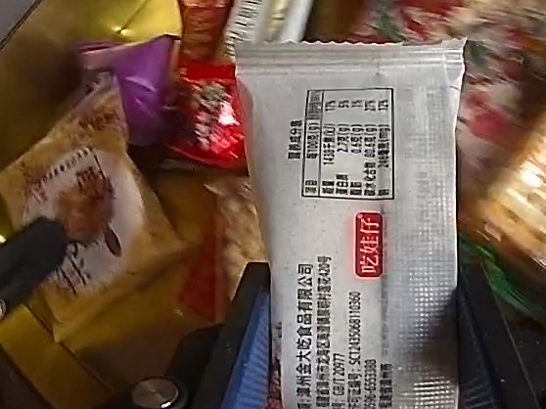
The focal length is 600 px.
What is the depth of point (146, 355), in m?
0.208
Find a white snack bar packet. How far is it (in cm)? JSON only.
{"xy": [351, 130], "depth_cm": 12.0}
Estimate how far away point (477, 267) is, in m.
0.114
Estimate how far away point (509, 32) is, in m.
0.225
